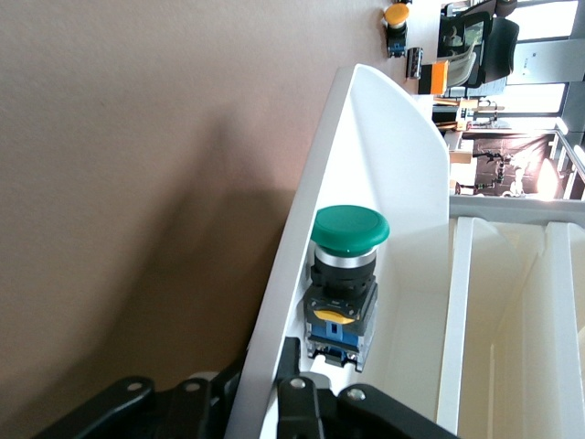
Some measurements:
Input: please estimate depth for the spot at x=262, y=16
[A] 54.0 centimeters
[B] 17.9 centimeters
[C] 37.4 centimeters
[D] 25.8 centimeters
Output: D
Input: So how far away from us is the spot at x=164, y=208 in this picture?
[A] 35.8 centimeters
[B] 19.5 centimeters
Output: B
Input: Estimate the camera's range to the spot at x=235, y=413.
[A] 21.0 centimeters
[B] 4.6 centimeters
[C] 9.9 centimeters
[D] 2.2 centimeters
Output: C
